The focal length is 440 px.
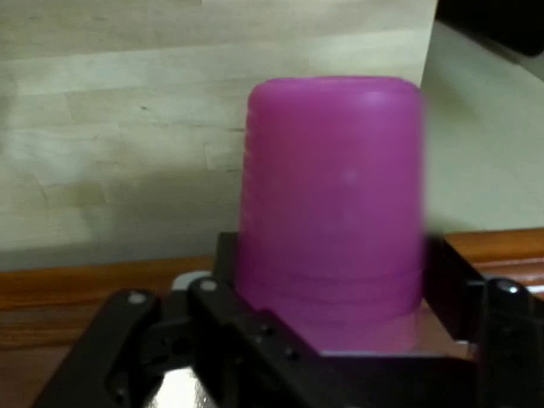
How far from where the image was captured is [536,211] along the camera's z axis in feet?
1.781

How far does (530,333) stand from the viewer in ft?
0.317

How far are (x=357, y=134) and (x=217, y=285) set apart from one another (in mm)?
59

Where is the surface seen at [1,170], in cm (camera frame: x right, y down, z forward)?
(-19.6, -2.4, 30.5)

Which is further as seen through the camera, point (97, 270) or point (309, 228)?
point (97, 270)

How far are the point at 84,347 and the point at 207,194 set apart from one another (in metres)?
0.254

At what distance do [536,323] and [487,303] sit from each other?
0.014 metres

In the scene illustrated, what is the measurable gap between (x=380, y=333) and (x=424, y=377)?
53 millimetres

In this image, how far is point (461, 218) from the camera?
1.781 ft

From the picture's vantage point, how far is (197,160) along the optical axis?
1.055 ft

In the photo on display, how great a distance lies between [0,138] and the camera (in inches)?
11.41

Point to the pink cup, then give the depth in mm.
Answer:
(332,171), 130 mm

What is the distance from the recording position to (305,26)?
271 millimetres

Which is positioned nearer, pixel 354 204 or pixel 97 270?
pixel 354 204

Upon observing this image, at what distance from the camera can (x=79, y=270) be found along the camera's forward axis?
0.686 feet

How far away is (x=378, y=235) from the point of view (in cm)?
13.5

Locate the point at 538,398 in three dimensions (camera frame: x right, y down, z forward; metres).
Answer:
(0.044, 0.033, 0.075)

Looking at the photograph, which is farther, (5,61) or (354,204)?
(5,61)
